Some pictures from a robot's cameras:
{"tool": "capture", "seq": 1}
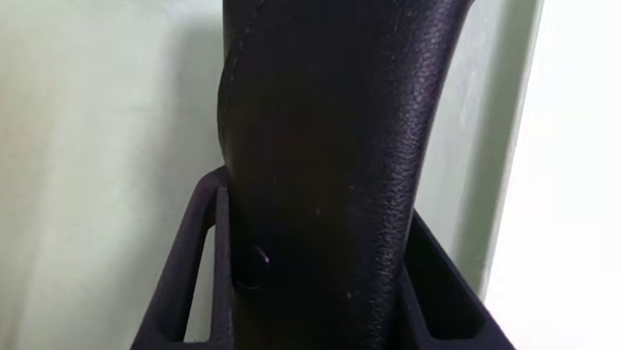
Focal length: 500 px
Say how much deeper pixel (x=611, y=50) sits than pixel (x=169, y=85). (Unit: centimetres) 3 centimeters
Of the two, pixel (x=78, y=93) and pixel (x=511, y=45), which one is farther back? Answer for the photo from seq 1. pixel (x=511, y=45)
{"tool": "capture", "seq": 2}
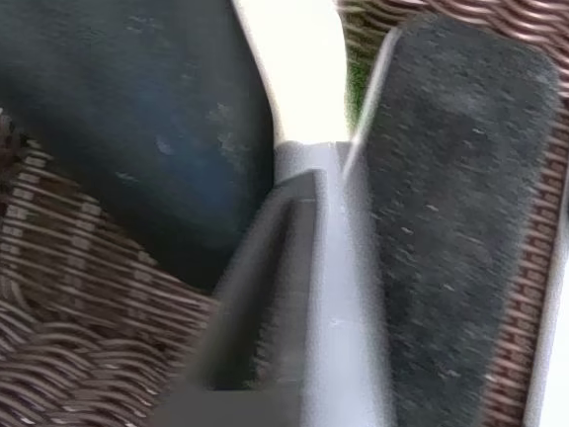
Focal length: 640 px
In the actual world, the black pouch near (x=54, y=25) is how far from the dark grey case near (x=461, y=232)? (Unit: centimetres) 13 centimeters
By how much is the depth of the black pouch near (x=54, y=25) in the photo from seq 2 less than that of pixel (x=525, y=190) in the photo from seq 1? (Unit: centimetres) 4 centimeters
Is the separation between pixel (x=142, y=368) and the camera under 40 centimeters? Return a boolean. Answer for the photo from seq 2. true
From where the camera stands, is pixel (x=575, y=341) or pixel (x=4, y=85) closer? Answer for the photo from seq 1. pixel (x=4, y=85)
